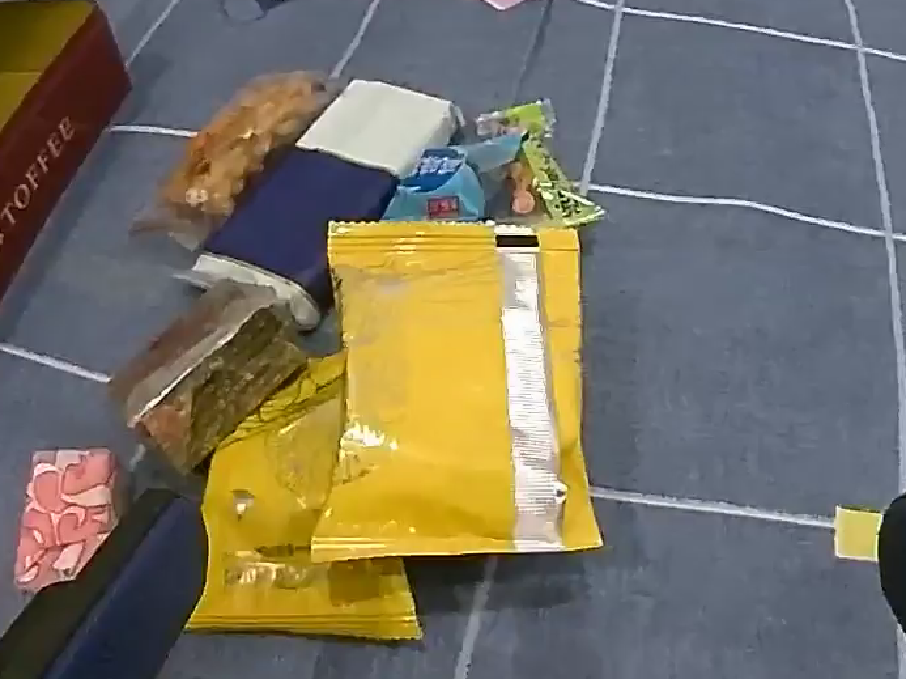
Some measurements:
**Is the width of the yellow packet located at column 463, row 321 smaller than 30 millimetres? Write 1 for yes and 0 for no.**
0

**Picture-wise, does getting the red packet located at column 71, row 504 to the yellow packet located at column 463, row 321 require moving it down or up?**
up

**Which direction, right or left, would a robot push the yellow packet located at column 463, row 321 to get it to the red packet located at column 71, row 504?**
left

